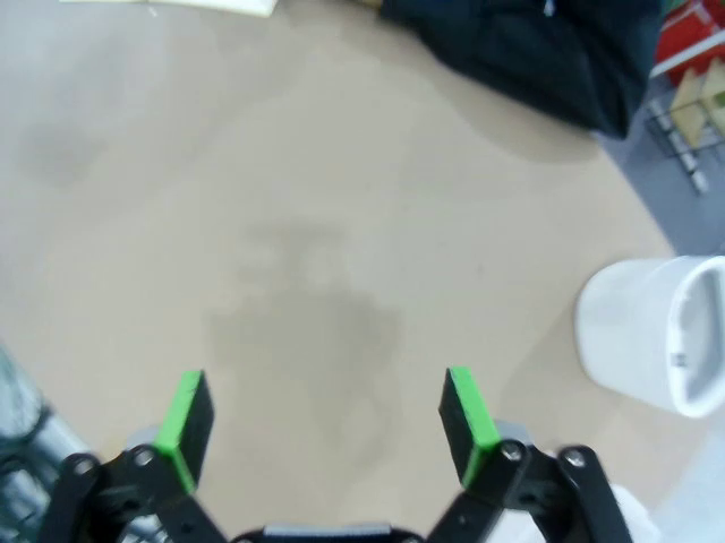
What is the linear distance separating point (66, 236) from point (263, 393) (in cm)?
24.1

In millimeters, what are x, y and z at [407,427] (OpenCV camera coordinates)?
(41, 134, 366)

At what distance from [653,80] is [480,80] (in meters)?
1.816

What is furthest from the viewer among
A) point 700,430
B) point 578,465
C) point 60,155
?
point 700,430

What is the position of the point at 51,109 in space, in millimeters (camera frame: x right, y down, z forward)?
(-319, -178, 307)

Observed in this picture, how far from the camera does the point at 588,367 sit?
0.381 m

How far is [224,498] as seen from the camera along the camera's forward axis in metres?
0.347

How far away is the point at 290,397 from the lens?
13.85 inches

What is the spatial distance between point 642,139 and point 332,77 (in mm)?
1694

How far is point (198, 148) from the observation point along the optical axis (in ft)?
1.090

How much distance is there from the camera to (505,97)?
1.204ft

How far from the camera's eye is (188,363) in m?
0.339

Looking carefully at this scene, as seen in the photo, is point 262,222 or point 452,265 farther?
point 452,265

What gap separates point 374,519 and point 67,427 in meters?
0.327

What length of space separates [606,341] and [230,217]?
1.187 feet

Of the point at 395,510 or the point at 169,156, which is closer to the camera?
the point at 169,156

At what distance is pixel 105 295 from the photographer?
0.326 metres

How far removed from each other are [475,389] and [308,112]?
30.0cm

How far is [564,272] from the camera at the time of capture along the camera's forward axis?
382 mm

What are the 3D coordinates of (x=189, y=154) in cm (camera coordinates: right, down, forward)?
(-15.4, -11.4, 33.1)

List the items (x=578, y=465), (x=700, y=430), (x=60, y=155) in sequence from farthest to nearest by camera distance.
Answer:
(x=700, y=430), (x=60, y=155), (x=578, y=465)

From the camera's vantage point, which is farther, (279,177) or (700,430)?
(700,430)

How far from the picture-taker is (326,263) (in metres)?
0.351
